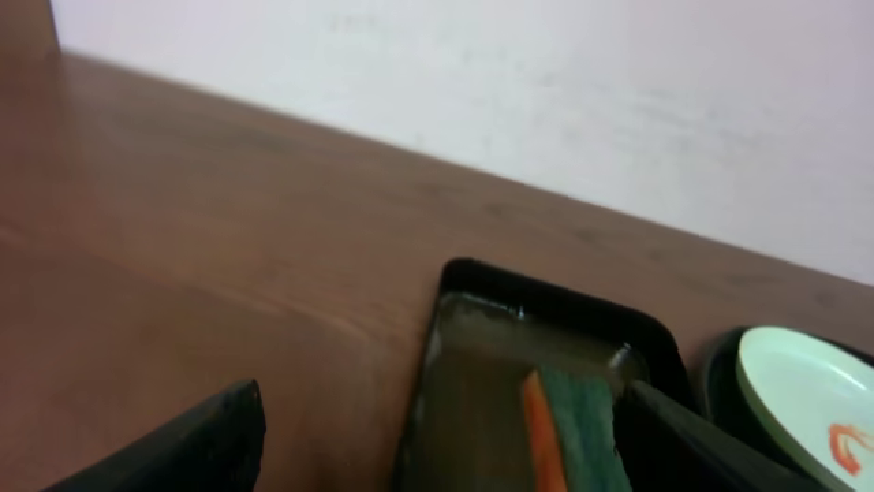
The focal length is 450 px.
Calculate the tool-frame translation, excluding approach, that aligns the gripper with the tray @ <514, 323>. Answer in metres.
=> 0.06 m right, then 0.14 m down
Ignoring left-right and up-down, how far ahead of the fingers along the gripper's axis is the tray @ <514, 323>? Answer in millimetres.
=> ~226 mm
